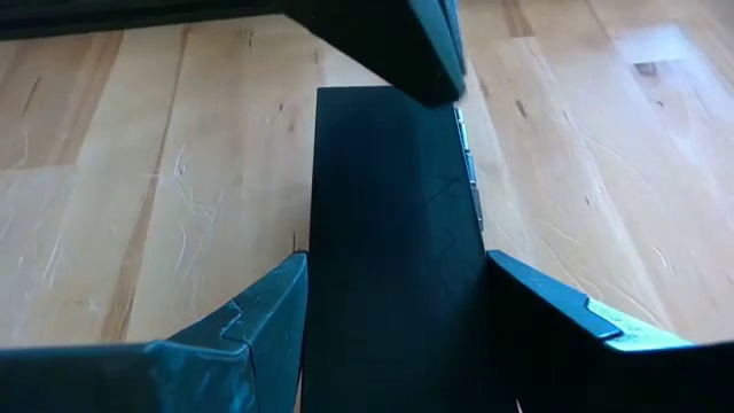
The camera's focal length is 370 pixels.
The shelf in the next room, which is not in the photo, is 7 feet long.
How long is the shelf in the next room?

The shelf in the next room is 7 feet long.

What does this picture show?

A dark gripper is around a long black box-like object above a light wooden surface.

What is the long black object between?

The gripper's fingers

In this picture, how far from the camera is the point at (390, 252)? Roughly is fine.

about 10 cm

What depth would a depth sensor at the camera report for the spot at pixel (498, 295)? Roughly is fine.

about 9 cm

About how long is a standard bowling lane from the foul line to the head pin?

About 60 feet

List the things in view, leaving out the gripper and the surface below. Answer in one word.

Box

